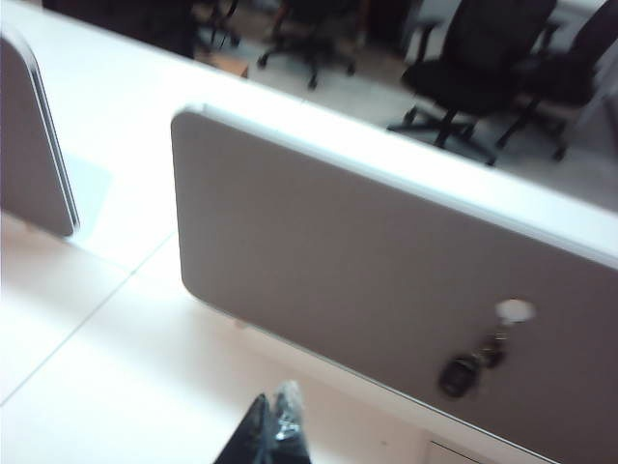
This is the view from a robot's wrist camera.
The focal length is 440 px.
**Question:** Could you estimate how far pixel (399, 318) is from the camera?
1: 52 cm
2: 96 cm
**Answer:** 1

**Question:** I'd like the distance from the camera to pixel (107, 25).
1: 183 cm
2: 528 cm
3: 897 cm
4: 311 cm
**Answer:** 1

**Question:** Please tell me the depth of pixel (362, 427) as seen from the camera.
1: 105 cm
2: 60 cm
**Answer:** 2

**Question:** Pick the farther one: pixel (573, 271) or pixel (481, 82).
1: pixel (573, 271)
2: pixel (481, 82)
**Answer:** 2

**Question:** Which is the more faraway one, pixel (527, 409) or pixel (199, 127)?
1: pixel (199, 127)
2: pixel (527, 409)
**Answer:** 2

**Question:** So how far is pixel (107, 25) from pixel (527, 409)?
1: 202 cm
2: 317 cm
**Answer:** 1

